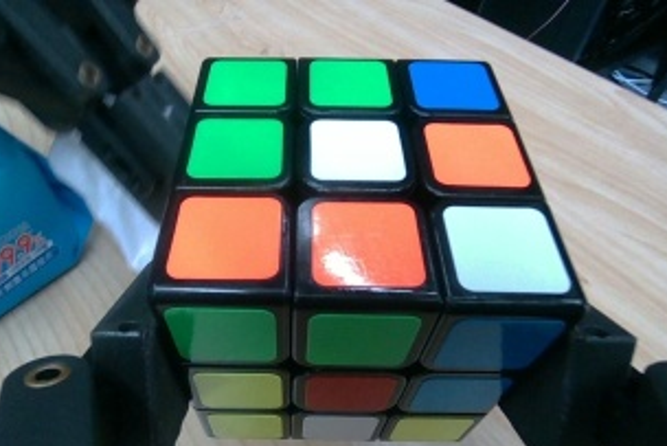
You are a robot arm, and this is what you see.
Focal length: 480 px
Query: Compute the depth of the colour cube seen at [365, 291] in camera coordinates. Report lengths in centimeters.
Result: Roughly 5.4 cm
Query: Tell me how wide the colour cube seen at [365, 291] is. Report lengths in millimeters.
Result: Roughly 49 mm
